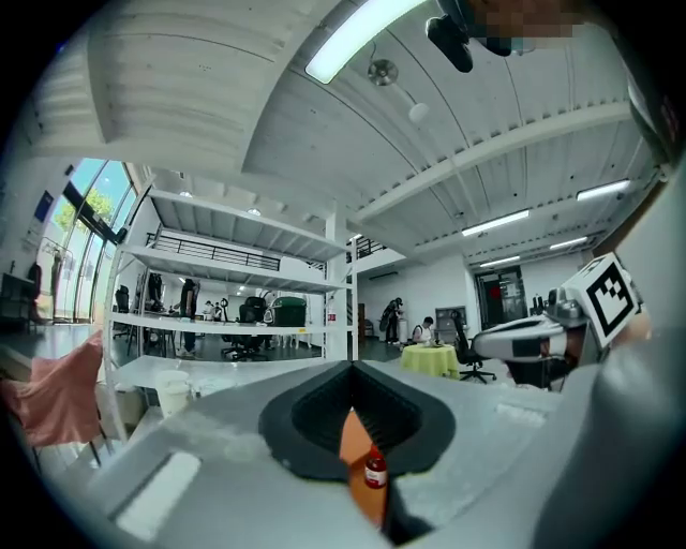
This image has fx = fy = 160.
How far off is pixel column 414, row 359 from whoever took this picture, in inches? 61.5 inches.
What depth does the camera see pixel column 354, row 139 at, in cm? 139.6 centimetres.
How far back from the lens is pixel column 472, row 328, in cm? 359.7 centimetres.
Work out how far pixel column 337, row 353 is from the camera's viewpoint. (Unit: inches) 74.0 inches.
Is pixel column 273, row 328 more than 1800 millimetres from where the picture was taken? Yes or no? No.
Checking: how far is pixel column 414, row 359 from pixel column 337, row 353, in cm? 90.5 centimetres.
